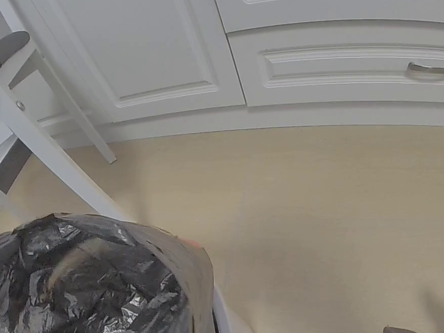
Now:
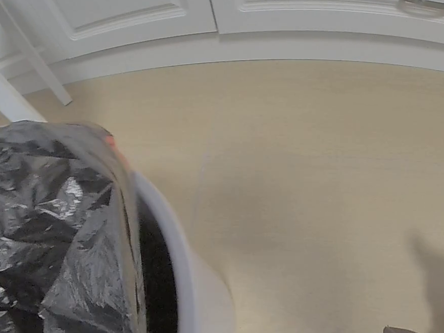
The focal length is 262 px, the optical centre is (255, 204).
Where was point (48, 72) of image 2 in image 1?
[96, 134]
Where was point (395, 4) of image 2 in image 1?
[403, 73]
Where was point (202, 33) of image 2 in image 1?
[233, 105]
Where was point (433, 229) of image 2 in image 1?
[443, 283]
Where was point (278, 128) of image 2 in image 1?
[302, 193]
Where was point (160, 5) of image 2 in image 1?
[196, 82]
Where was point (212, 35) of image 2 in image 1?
[241, 107]
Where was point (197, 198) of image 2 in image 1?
[230, 257]
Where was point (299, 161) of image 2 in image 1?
[321, 224]
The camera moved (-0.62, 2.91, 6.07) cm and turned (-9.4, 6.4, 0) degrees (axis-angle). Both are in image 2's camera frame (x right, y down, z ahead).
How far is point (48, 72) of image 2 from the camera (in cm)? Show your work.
Same point in image 1: (96, 134)
Lens distortion: too large to triangulate
Depth ≈ 48.6 cm
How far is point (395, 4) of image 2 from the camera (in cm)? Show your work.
Same point in image 1: (403, 73)
Lens distortion: too large to triangulate
Depth ≈ 36.9 cm
